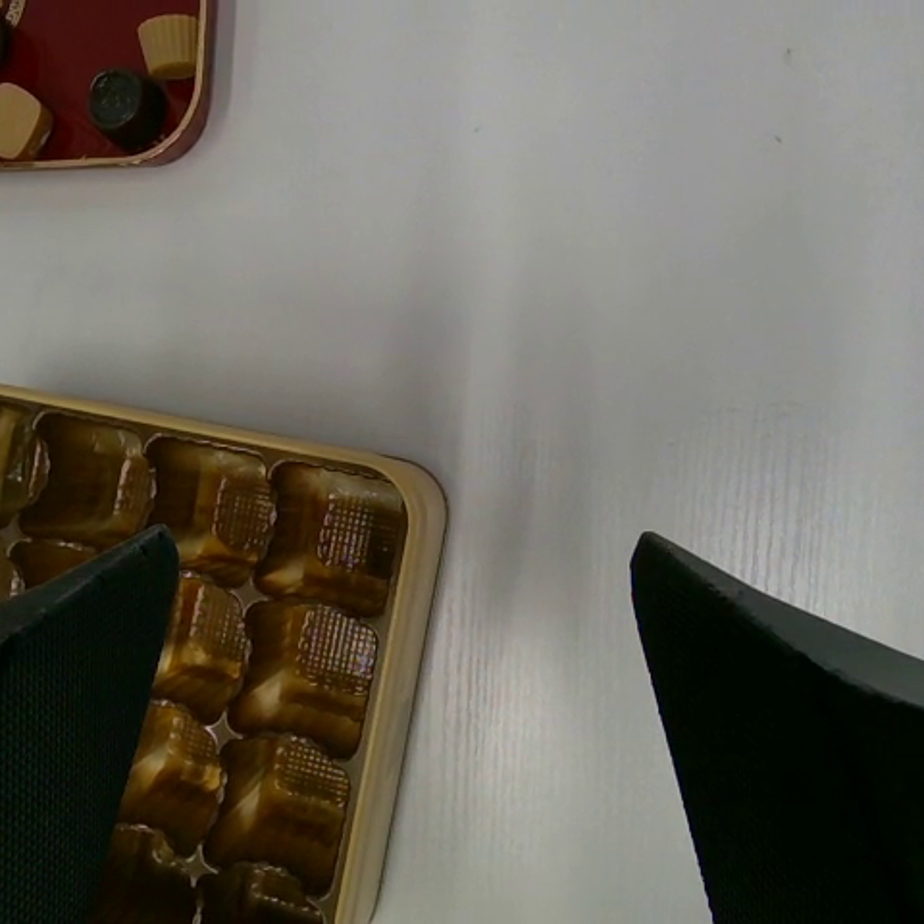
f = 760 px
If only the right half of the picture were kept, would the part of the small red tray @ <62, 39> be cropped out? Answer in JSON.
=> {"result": "yes"}
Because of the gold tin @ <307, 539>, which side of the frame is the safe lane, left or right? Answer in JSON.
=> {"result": "right"}
